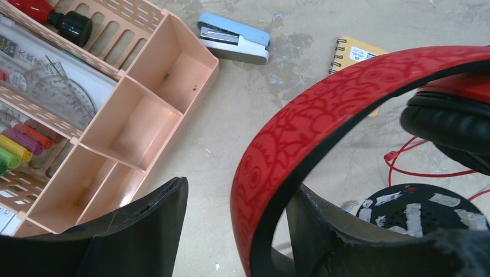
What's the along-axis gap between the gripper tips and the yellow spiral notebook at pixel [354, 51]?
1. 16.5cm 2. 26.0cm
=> 2.
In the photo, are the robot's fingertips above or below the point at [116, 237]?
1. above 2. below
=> 1.
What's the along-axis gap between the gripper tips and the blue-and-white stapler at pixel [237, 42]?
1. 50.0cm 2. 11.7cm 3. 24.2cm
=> 3.
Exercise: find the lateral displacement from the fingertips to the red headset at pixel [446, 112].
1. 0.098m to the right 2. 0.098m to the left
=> 1.
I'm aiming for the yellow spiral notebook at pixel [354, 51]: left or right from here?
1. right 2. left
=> 1.
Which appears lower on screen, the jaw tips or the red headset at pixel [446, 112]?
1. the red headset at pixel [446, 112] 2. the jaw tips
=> 2.
